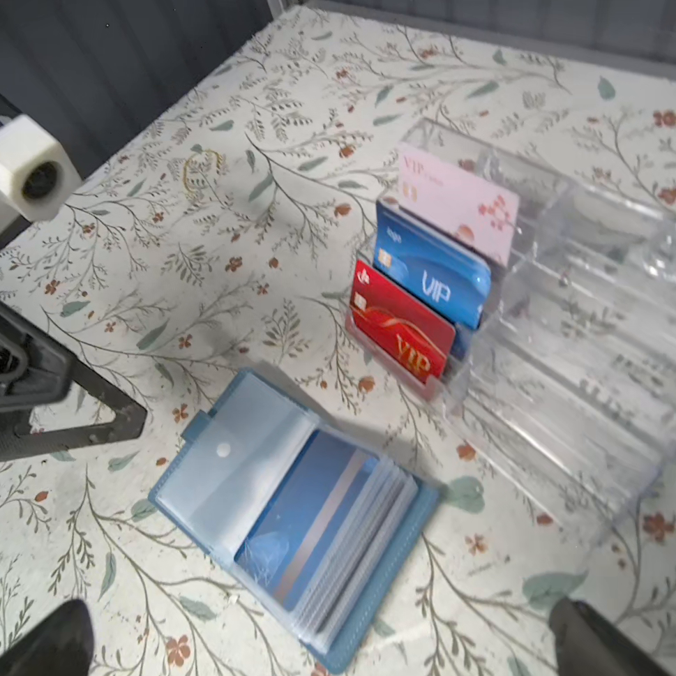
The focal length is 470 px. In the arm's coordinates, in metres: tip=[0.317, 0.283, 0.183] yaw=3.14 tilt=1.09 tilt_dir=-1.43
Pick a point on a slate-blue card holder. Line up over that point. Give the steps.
Slate-blue card holder: at (395, 567)
Going straight down, the gripper lands at: (415, 671)
Error right in the picture ~ -0.005 m
Error up in the picture ~ 0.044 m
Picture right, in the arm's axes = (cos(yaw), sin(yaw)) = (cos(3.14), sin(3.14)) = (-1.000, 0.002)
Picture up, in the arm's axes = (-sin(yaw), cos(yaw)) = (-0.002, -1.000)
Move = error right * picture right + error up * picture up = -0.005 * (-1.000, 0.002) + 0.044 * (-0.002, -1.000) = (0.005, -0.044) m
New position = tip + move = (0.317, 0.283) + (0.005, -0.044) = (0.322, 0.239) m
Length of the move = sqrt(0.005**2 + (-0.044)**2) = 0.044 m
Lined up already (within 0.02 m)? 0.044 >= 0.02, so no
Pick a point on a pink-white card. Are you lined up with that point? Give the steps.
Pink-white card: at (459, 201)
Going straight down, the gripper lands at: (415, 671)
Error right in the picture ~ 0.058 m
Error up in the picture ~ 0.205 m
Picture right, in the arm's axes = (cos(yaw), sin(yaw)) = (cos(3.14), sin(3.14)) = (-1.000, 0.002)
Picture up, in the arm's axes = (-sin(yaw), cos(yaw)) = (-0.002, -1.000)
Move = error right * picture right + error up * picture up = 0.058 * (-1.000, 0.002) + 0.205 * (-0.002, -1.000) = (-0.058, -0.205) m
New position = tip + move = (0.317, 0.283) + (-0.058, -0.205) = (0.259, 0.078) m
Length of the move = sqrt((-0.058)**2 + (-0.205)**2) = 0.213 m
Lined up (within 0.02 m)? 0.213 >= 0.02, so no
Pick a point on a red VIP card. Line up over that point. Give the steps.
Red VIP card: at (405, 338)
Going straight down, the gripper lands at: (415, 671)
Error right in the picture ~ 0.016 m, after correcting for the viewing angle (in raw pixels, the point is left of the landing spot)
Error up in the picture ~ 0.166 m
Picture right, in the arm's axes = (cos(yaw), sin(yaw)) = (cos(3.14), sin(3.14)) = (-1.000, 0.002)
Picture up, in the arm's axes = (-sin(yaw), cos(yaw)) = (-0.002, -1.000)
Move = error right * picture right + error up * picture up = 0.016 * (-1.000, 0.002) + 0.166 * (-0.002, -1.000) = (-0.016, -0.166) m
New position = tip + move = (0.317, 0.283) + (-0.016, -0.166) = (0.301, 0.117) m
Length of the move = sqrt((-0.016)**2 + (-0.166)**2) = 0.167 m
Lined up already (within 0.02 m)? 0.167 >= 0.02, so no
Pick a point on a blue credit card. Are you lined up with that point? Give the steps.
Blue credit card: at (303, 524)
Going straight down, the gripper lands at: (415, 671)
Error right in the picture ~ -0.051 m
Error up in the picture ~ 0.065 m
Picture right, in the arm's axes = (cos(yaw), sin(yaw)) = (cos(3.14), sin(3.14)) = (-1.000, 0.002)
Picture up, in the arm's axes = (-sin(yaw), cos(yaw)) = (-0.002, -1.000)
Move = error right * picture right + error up * picture up = -0.051 * (-1.000, 0.002) + 0.065 * (-0.002, -1.000) = (0.051, -0.065) m
New position = tip + move = (0.317, 0.283) + (0.051, -0.065) = (0.368, 0.218) m
Length of the move = sqrt(0.051**2 + (-0.065)**2) = 0.083 m
Lined up (within 0.02 m)? 0.083 >= 0.02, so no
